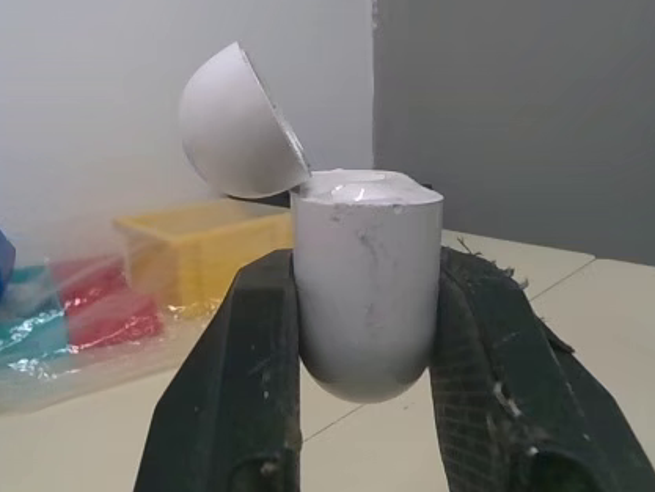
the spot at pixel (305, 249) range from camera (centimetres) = 8.3
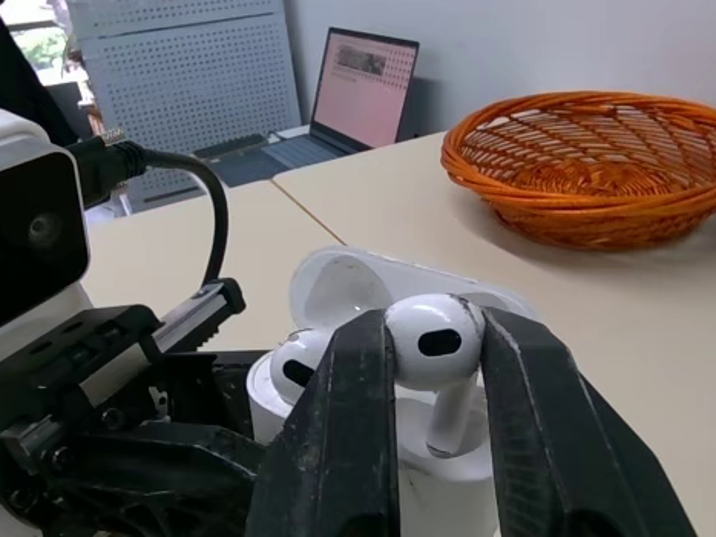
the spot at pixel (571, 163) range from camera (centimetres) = 62.9
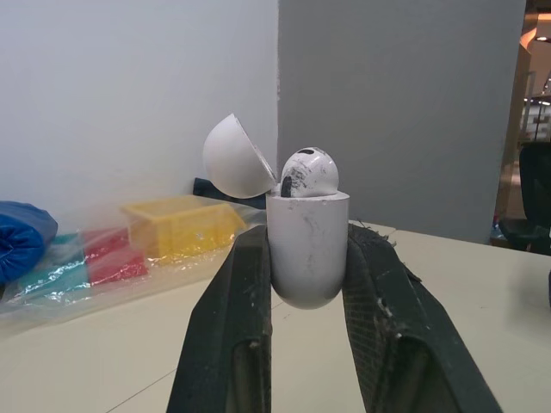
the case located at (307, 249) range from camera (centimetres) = 7.8
